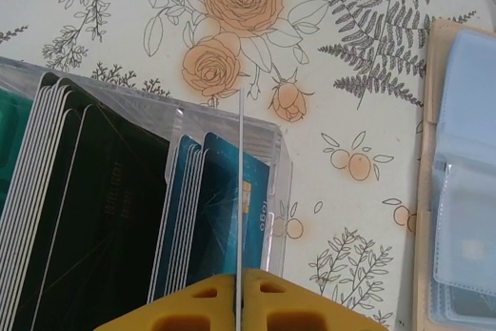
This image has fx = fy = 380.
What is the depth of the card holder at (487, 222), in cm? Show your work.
Actual size ~ 5.7 cm
Opposite edges: (486, 294), (493, 169)
Size in pixels = sqrt((493 - 486)**2 + (294 - 169)**2) = 125 px
Distance = focal length * actual size / size in pixels = 380 * 5.7 / 125 = 17.3 cm
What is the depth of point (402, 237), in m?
0.17
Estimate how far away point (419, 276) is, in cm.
16.5
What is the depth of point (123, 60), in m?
0.17
